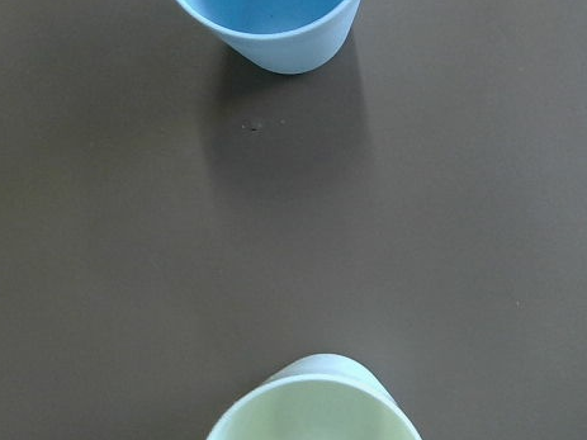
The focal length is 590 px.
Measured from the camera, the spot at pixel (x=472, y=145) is 266mm away.
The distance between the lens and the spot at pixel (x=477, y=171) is 266mm.
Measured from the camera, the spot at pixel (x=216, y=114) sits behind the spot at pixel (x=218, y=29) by 85mm.
